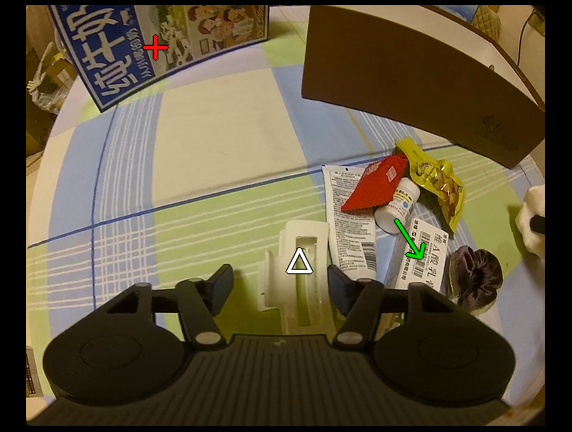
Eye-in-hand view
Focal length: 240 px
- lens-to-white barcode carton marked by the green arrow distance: 15.6 cm
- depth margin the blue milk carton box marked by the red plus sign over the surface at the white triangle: 5.3 cm
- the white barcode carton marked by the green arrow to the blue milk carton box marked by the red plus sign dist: 36.5 cm
